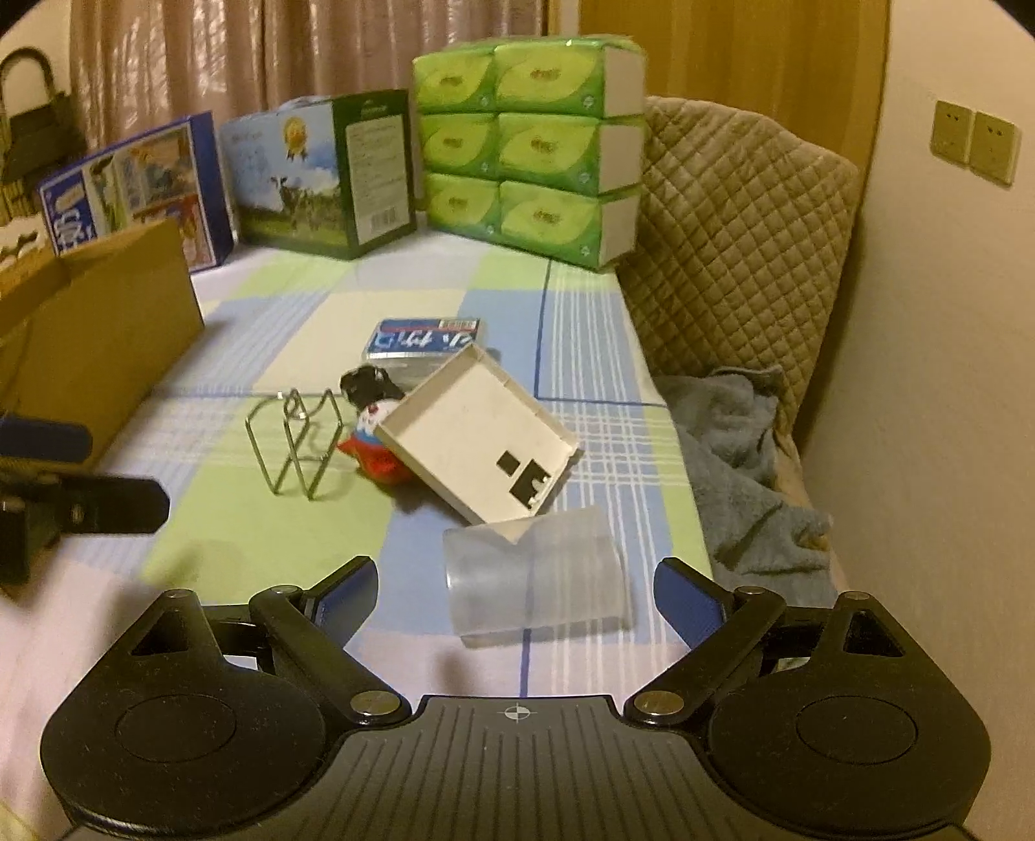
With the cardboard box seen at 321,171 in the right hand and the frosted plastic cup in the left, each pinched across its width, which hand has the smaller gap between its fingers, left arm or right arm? left arm
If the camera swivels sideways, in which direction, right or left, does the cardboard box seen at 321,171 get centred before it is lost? left
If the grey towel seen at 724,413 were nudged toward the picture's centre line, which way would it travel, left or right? left
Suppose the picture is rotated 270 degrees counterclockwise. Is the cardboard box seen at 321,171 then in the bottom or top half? top
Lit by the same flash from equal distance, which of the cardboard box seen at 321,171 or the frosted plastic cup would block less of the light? the frosted plastic cup
